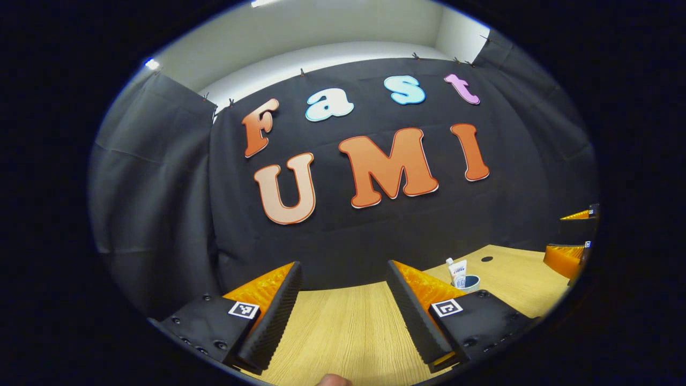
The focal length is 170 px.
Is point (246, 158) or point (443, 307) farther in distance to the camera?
point (246, 158)

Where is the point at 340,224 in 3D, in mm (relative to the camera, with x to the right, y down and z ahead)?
(-6, 111, 602)

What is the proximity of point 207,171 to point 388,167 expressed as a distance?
88.0cm

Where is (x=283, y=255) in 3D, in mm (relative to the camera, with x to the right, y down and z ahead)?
(-228, 262, 605)

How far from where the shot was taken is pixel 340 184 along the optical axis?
0.616 metres

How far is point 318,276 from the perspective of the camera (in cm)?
59.1

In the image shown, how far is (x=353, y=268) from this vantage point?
1.899ft

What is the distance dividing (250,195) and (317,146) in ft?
1.209

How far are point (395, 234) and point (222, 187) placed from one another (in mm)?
798

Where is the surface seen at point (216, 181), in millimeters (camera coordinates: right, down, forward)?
(-621, -87, 685)

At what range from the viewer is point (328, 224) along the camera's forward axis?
1.986 ft

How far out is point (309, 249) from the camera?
59.9cm

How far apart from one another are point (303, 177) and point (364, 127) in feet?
1.091

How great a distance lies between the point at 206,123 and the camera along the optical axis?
69.1 cm

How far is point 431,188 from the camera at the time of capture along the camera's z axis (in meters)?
0.570

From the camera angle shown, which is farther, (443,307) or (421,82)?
(421,82)

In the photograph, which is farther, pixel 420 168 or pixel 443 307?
pixel 420 168

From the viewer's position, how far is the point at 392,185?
58.9 cm

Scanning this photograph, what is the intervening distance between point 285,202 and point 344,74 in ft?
2.604

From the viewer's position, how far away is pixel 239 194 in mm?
662

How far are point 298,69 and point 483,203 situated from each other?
1268 millimetres
